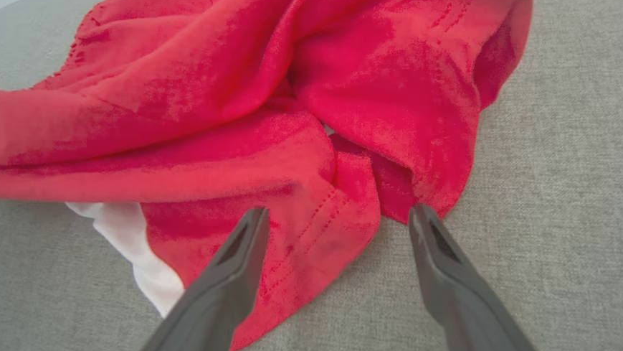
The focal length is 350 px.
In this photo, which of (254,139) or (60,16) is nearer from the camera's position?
(254,139)

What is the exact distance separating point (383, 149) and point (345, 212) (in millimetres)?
30

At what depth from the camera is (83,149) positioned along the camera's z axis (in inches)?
6.97

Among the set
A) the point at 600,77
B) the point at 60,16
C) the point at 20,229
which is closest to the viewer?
the point at 600,77

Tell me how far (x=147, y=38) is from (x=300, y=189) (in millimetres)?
128

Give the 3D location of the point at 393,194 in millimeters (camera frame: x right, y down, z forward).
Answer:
(36, 8, 147)

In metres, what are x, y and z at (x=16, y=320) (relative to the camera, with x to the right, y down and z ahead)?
(-0.149, 0.074, 0.183)

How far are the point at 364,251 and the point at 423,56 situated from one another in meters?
0.078

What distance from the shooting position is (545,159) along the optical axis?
13.3 cm

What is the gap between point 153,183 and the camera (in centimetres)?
16.6

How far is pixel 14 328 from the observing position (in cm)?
18.2

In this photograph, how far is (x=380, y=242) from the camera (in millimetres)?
144

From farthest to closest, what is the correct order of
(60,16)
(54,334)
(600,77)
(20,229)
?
(60,16) → (20,229) → (54,334) → (600,77)

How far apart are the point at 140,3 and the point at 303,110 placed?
13.5 cm

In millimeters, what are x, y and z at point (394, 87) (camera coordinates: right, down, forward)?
(32, -33, 133)

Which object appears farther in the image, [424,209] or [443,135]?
[443,135]

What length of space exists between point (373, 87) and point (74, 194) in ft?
0.472

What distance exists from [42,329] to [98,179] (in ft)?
0.262

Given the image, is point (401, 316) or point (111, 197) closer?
point (401, 316)

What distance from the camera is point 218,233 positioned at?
165mm

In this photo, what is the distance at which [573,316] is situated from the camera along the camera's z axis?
0.104 meters

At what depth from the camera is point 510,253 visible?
12.0 centimetres

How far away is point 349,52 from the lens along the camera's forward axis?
0.146 metres
